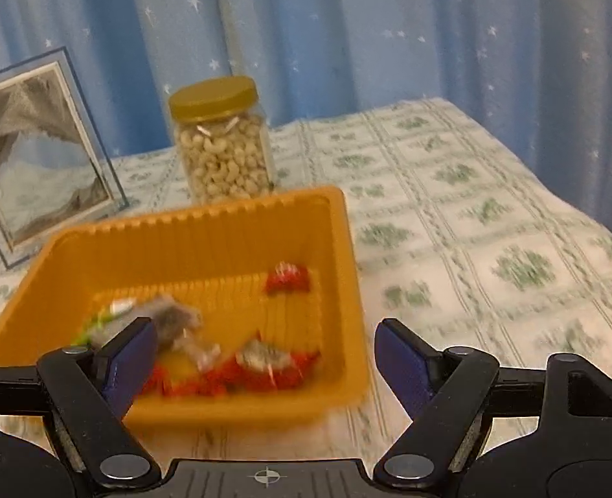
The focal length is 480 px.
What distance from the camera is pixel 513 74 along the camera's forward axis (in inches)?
31.99

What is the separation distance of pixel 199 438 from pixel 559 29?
855 mm

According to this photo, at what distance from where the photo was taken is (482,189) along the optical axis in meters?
0.476

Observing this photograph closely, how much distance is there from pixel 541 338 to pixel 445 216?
17.4cm

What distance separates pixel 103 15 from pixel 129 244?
1.650 ft

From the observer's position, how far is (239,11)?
669mm

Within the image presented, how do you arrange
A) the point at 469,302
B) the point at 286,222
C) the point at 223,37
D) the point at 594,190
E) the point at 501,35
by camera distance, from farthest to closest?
the point at 594,190
the point at 501,35
the point at 223,37
the point at 286,222
the point at 469,302

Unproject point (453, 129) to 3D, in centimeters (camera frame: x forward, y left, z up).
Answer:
(62.1, -20.2, 15.8)

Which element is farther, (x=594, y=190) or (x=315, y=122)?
(x=594, y=190)

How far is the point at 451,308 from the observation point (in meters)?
0.355

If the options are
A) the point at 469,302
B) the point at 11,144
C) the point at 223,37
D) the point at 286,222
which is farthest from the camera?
the point at 223,37

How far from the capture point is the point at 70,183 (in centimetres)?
52.0

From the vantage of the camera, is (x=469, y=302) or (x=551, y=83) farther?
(x=551, y=83)

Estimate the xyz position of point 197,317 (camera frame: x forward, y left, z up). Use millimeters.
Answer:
(380, 87, -56)

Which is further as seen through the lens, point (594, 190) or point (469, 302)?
point (594, 190)

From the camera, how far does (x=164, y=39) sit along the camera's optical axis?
659mm

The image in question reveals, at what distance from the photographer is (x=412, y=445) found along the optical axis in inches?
2.58

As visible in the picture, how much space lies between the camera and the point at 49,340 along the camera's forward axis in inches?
14.01

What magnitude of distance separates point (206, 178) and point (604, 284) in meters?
0.390

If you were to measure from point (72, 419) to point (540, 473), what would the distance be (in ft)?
0.226

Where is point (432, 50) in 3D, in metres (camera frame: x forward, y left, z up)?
(0.714, -0.208, 0.314)

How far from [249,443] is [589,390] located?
9.64 inches

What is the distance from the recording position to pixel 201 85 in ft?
1.622
